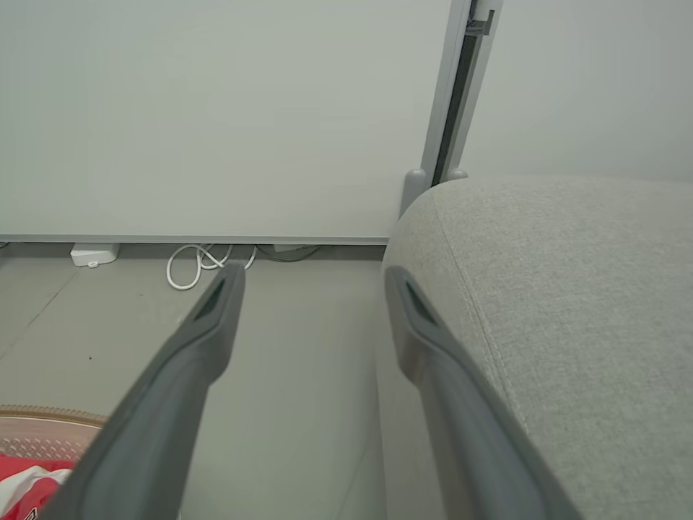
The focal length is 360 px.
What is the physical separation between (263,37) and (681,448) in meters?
0.63

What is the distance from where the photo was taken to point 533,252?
0.915 feet

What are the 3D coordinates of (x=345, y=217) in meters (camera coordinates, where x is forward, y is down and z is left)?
(0.736, -0.089, 0.004)

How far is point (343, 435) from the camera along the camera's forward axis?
50.5 cm

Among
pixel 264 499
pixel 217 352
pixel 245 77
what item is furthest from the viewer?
pixel 245 77

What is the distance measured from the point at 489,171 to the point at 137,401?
73.0cm

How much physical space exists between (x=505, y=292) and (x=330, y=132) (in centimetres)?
47.0

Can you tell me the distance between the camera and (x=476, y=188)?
1.269 feet

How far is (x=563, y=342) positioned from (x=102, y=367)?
2.151 ft

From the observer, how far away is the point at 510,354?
21.6 centimetres

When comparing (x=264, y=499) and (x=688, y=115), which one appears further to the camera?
(x=688, y=115)

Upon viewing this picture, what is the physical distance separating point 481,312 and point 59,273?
0.89m

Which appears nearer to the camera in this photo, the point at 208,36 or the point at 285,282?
the point at 208,36

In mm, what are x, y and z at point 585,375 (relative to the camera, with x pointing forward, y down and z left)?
(193, 61, -126)

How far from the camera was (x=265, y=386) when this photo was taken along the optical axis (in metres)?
0.56

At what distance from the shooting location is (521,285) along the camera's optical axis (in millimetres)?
253

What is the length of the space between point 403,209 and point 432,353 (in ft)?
2.20

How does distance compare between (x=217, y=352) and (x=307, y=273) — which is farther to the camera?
(x=307, y=273)

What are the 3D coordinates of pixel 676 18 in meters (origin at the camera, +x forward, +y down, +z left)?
(0.539, -0.372, -0.510)

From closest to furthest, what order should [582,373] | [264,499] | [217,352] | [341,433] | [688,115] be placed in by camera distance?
[217,352], [582,373], [264,499], [341,433], [688,115]

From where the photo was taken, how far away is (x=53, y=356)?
1.857 feet

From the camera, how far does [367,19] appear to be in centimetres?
52.5

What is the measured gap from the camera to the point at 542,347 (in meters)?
0.21
